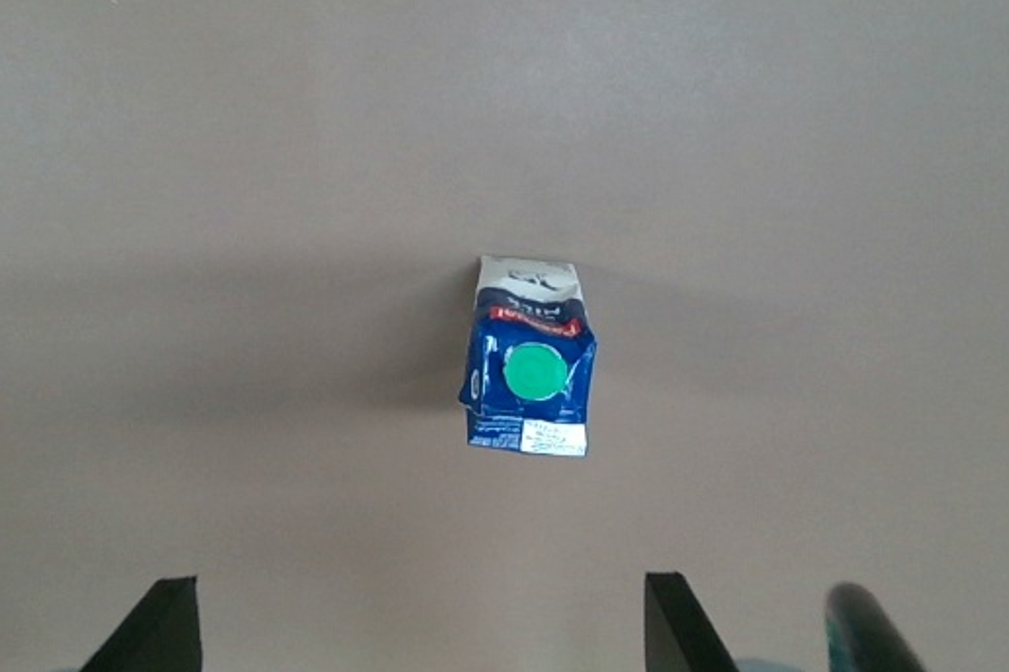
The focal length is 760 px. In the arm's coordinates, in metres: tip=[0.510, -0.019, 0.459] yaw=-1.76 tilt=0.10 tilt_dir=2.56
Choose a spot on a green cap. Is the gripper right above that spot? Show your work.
Green cap: pixel (534, 368)
Going straight down, the gripper lands at: (474, 268)
Offset right in the image ≈ 0.039 m
Offset up in the image ≈ -0.026 m
Image right, in the arm's axes = (cos(yaw), sin(yaw)) = (cos(-1.76), sin(-1.76)) = (-0.188, -0.982)
Image up, in the arm's axes = (-sin(yaw), cos(yaw)) = (0.982, -0.188)
Move = offset right · image right + offset up · image up = 0.039 · (-0.188, -0.982) + (-0.026) · (0.982, -0.188) = (-0.033, -0.033) m
Goal = tip + move = (0.510, -0.019) + (-0.033, -0.033) = (0.477, -0.052) m
Length of the move = √((-0.033)² + (-0.033)²) = 0.047 m
Lined up (within 0.02 m)? 0.047 ≥ 0.02, so no
